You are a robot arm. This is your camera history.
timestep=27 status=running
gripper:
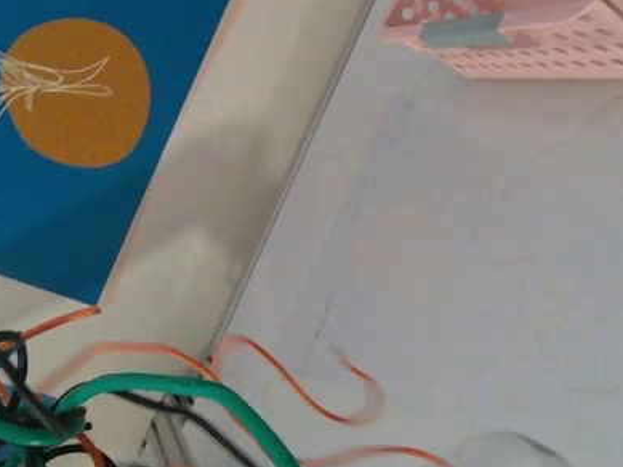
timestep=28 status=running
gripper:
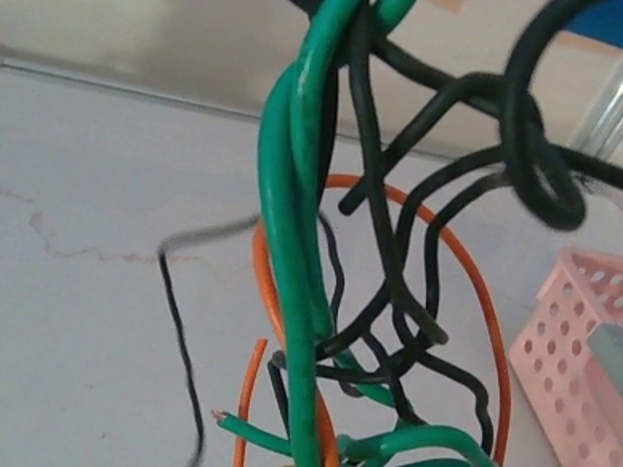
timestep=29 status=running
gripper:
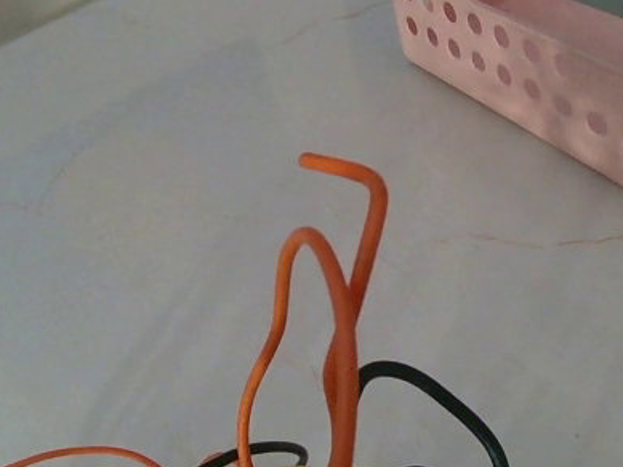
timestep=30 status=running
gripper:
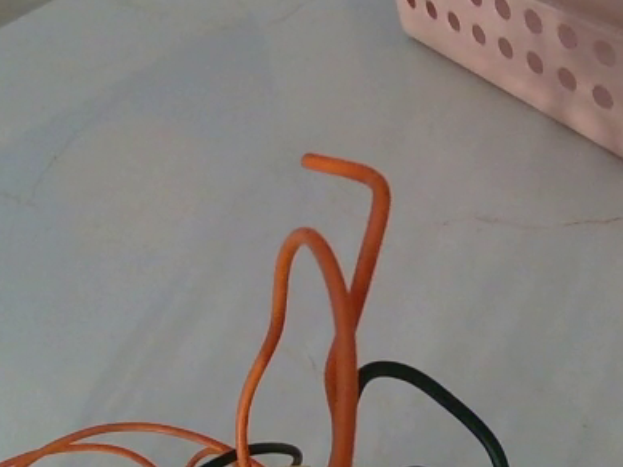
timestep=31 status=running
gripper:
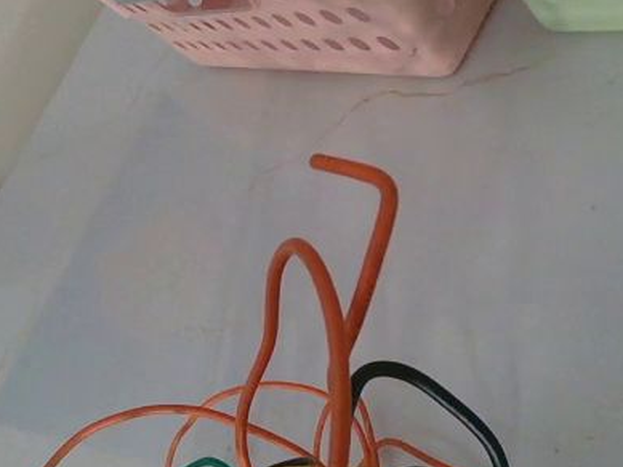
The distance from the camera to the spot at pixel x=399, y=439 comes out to 16.8 cm.
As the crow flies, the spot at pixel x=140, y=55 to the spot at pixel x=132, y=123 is 7.3 cm.
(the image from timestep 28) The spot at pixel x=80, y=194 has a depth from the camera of 39.4 cm.
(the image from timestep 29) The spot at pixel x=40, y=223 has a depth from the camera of 27.9 cm.
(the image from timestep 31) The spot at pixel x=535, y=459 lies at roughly 14.1 cm from the camera.
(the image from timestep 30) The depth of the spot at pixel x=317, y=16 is 32.9 cm.
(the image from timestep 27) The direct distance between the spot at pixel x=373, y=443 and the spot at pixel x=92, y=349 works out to 47.2 cm.
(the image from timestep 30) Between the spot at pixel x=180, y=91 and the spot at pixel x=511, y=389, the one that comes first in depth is the spot at pixel x=511, y=389.
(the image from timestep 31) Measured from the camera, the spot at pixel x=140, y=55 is 45.2 cm away.
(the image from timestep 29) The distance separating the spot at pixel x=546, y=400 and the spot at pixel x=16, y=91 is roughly 35.3 cm.
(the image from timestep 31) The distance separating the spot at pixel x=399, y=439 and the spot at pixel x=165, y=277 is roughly 15.7 cm.
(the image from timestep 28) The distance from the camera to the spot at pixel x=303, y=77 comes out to 7.2 cm.
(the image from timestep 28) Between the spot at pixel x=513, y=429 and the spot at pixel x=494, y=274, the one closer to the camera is the spot at pixel x=513, y=429.
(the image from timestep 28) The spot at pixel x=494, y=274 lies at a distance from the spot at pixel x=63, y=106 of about 34.5 cm.
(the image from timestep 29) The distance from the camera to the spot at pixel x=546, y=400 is 16.2 cm.
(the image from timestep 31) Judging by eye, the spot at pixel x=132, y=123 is 40.6 cm from the camera.
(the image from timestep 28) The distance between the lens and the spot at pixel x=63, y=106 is 47.2 cm.
